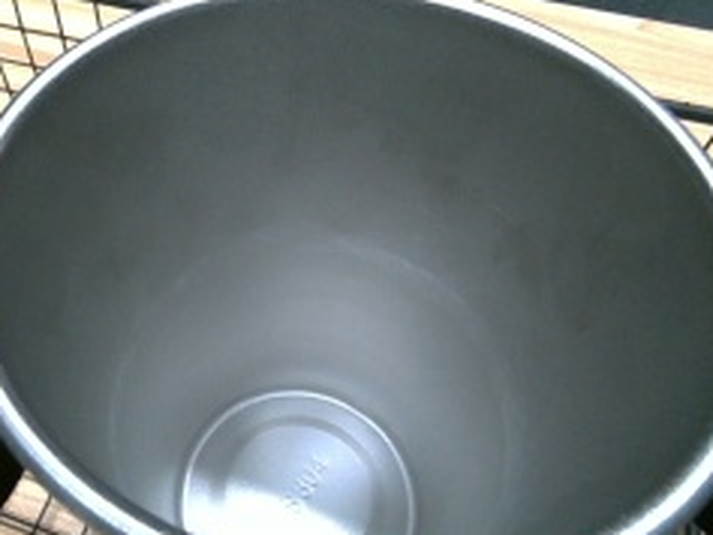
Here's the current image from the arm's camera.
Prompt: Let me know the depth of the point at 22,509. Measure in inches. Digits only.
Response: 6.1

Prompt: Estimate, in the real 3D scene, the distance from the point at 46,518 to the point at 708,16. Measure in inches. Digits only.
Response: 66.4

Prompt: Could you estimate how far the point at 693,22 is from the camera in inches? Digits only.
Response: 58.2

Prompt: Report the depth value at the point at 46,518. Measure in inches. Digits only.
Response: 6.0

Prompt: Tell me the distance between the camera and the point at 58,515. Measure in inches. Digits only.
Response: 6.1

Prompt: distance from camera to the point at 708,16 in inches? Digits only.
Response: 59.0

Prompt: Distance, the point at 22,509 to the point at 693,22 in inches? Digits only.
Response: 64.8

